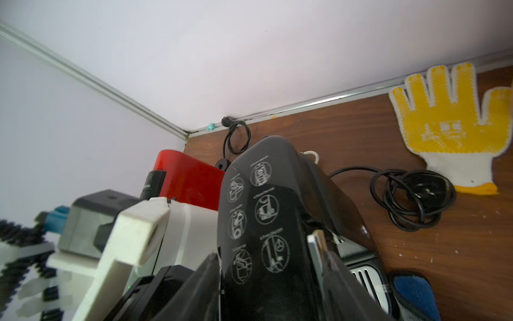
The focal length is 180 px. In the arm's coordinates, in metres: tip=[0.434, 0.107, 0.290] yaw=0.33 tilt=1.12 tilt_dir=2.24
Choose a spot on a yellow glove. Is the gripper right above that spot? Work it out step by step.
Yellow glove: pixel (457, 136)
Spot straight below the gripper: (361, 275)
Gap right in the picture ~ 0.184 m
Gap up in the picture ~ 0.174 m
Picture right, in the arm's axes = (cos(yaw), sin(yaw)) = (cos(0.33), sin(0.33)) = (0.946, 0.324)
Picture up, in the arm's axes = (-sin(yaw), cos(yaw)) = (-0.324, 0.946)
Move = gap right * picture right + gap up * picture up = 0.184 * (0.946, 0.324) + 0.174 * (-0.324, 0.946) = (0.118, 0.224) m
Goal = tip + move = (0.434, 0.107) + (0.118, 0.224) = (0.552, 0.331) m
Length of the move = sqrt(0.118**2 + 0.224**2) = 0.253 m
Lined up (within 0.02 m)? 0.253 >= 0.02, so no
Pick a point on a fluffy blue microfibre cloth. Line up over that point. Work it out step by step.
Fluffy blue microfibre cloth: pixel (414, 288)
Spot straight below the gripper: (361, 275)
Gap right in the picture ~ 0.065 m
Gap up in the picture ~ -0.014 m
Picture right, in the arm's axes = (cos(yaw), sin(yaw)) = (cos(0.33), sin(0.33)) = (0.946, 0.324)
Picture up, in the arm's axes = (-sin(yaw), cos(yaw)) = (-0.324, 0.946)
Move = gap right * picture right + gap up * picture up = 0.065 * (0.946, 0.324) + (-0.014) * (-0.324, 0.946) = (0.066, 0.008) m
Goal = tip + move = (0.434, 0.107) + (0.066, 0.008) = (0.500, 0.115) m
Length of the move = sqrt(0.066**2 + 0.008**2) = 0.066 m
Already lined up (within 0.02 m)? 0.066 >= 0.02, so no
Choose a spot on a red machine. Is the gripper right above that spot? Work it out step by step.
Red machine: pixel (182, 178)
Spot straight below the gripper: (361, 275)
Gap right in the picture ~ -0.313 m
Gap up in the picture ~ 0.180 m
Picture right, in the arm's axes = (cos(yaw), sin(yaw)) = (cos(0.33), sin(0.33)) = (0.946, 0.324)
Picture up, in the arm's axes = (-sin(yaw), cos(yaw)) = (-0.324, 0.946)
Move = gap right * picture right + gap up * picture up = -0.313 * (0.946, 0.324) + 0.180 * (-0.324, 0.946) = (-0.354, 0.069) m
Goal = tip + move = (0.434, 0.107) + (-0.354, 0.069) = (0.080, 0.176) m
Length of the move = sqrt((-0.354)**2 + 0.069**2) = 0.361 m
Lined up (within 0.02 m)? 0.361 >= 0.02, so no
